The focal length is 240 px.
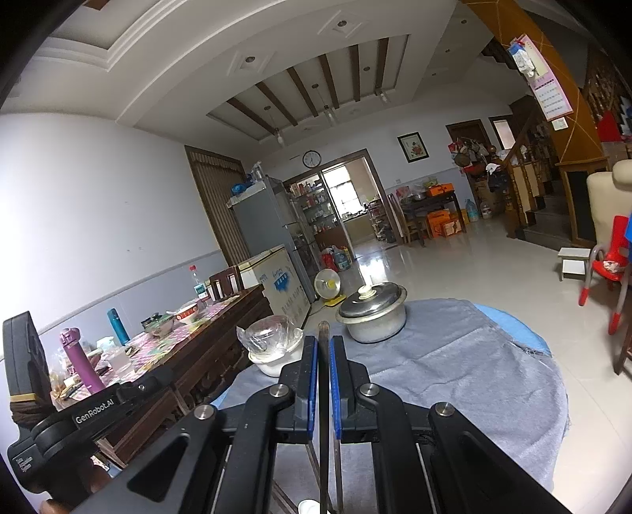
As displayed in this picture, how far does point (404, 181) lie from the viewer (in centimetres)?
432.0

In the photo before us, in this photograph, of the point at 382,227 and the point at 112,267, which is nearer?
the point at 112,267

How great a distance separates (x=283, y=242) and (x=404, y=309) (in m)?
2.64

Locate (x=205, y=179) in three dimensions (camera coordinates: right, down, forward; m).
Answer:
(-1.488, -1.281, 2.708)

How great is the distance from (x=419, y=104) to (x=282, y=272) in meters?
4.39

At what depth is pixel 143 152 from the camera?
1680 millimetres

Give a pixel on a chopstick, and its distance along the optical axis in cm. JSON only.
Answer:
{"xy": [323, 336], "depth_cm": 12.4}

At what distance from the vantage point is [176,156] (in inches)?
86.91

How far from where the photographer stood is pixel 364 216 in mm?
4993

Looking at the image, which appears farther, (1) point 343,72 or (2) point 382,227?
(2) point 382,227

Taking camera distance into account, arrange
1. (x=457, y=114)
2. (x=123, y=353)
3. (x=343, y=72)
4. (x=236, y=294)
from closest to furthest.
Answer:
(x=123, y=353), (x=236, y=294), (x=343, y=72), (x=457, y=114)

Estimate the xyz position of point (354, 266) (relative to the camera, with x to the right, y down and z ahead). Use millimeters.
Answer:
(610, -216, 4374)

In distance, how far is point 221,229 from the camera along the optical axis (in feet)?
9.13

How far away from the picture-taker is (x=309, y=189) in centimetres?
474.7

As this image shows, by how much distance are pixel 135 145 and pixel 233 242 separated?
5.760ft

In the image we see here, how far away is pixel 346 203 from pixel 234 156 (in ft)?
8.06

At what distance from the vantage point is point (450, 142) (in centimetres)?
387.7

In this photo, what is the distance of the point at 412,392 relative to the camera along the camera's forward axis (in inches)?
16.52
